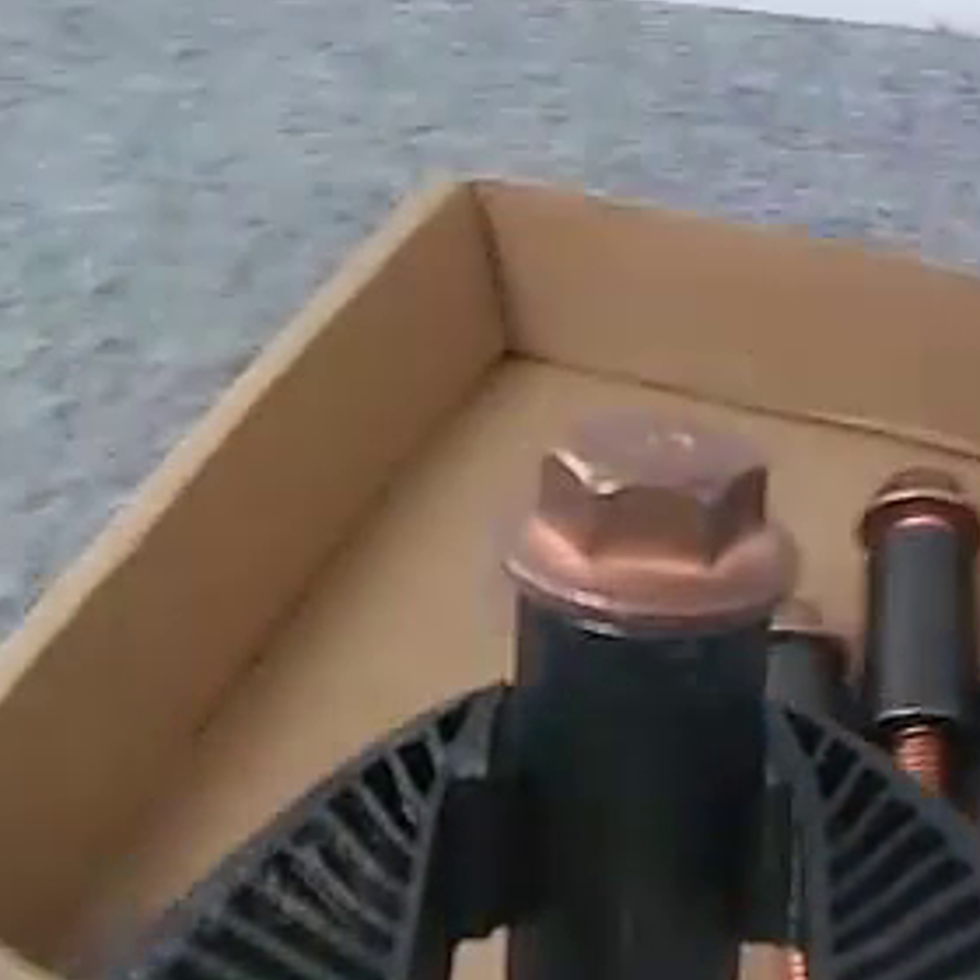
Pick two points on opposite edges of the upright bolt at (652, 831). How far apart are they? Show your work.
Actual size ≈ 1.6 cm
Opposite edges: (527, 829), (751, 834)
Size in the image = √((751 - 527)² + (834 - 829)²) = 224 px
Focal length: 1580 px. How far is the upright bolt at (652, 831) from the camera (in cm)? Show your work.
Distance = focal length · actual size / size in the image = 1580 · 1.6 / 224 = 11.3 cm
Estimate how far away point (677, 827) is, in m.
0.113
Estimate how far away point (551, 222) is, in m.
0.294
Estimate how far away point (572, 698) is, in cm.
11.0
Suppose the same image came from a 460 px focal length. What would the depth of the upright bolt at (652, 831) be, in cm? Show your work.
Distance = focal length · actual size / size in the image = 460 · 1.6 / 224 = 3.3 cm
